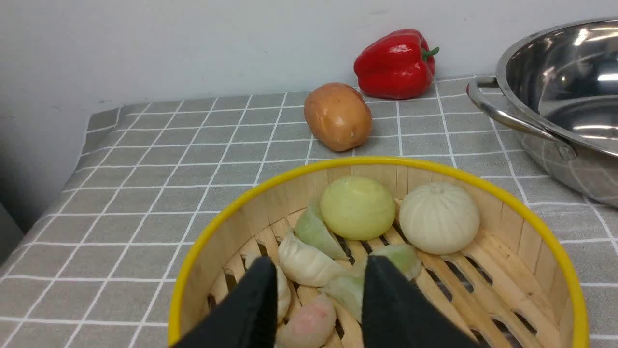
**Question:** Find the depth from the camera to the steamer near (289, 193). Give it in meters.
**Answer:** 0.347 meters

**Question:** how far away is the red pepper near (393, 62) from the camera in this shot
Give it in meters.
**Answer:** 0.477 meters

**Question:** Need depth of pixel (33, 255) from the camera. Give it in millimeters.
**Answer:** 374 millimeters

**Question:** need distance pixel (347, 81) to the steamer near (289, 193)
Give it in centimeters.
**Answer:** 26.0 centimeters

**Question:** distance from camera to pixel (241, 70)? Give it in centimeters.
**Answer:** 56.0 centimeters

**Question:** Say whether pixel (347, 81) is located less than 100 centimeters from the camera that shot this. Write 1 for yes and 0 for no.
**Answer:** 1

